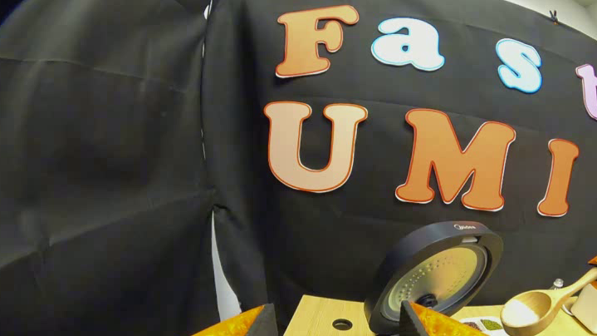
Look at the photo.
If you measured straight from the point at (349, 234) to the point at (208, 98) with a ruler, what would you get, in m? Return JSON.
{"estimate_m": 0.744}
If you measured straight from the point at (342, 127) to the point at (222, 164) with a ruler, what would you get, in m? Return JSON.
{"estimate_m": 0.454}
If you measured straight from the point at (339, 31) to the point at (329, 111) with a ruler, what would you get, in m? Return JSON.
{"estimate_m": 0.333}
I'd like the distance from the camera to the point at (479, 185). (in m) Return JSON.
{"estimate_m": 0.679}
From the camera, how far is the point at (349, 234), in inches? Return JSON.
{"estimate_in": 32.5}
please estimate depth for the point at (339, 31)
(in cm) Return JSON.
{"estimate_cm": 78.5}
